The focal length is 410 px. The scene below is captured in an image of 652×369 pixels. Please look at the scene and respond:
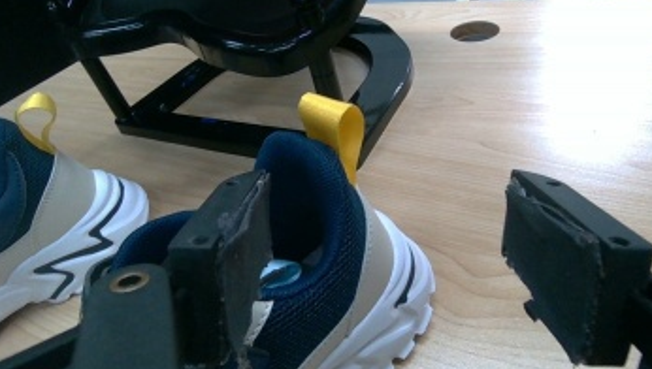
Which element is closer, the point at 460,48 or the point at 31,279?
the point at 31,279

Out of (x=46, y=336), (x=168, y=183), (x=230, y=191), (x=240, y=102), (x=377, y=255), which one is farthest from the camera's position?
(x=240, y=102)

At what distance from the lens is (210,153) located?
0.355m

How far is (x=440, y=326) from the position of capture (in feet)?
0.649

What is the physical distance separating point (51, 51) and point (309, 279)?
837mm

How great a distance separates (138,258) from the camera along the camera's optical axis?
148 mm

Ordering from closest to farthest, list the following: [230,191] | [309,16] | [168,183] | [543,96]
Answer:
[230,191] < [309,16] < [543,96] < [168,183]

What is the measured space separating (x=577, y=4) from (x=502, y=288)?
1.182ft

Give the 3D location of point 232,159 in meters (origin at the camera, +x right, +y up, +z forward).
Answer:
(-0.076, 0.021, 0.341)

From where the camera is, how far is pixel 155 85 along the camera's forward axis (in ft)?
1.603

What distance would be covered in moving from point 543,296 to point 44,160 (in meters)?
0.268

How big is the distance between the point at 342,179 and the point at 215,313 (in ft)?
0.269

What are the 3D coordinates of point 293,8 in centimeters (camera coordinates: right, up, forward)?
(-1.8, 9.8, 22.7)

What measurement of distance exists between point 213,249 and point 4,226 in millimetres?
224

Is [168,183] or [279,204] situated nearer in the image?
[279,204]

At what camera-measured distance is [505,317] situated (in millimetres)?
193

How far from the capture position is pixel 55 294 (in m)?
0.262

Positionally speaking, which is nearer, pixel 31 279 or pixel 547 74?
pixel 31 279

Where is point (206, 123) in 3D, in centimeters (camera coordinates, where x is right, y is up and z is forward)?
(-10.6, 5.5, 37.1)

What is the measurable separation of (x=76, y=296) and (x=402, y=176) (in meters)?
0.224

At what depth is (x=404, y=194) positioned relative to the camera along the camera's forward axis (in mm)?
267

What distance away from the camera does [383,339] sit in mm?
176

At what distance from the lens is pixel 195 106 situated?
42.6cm
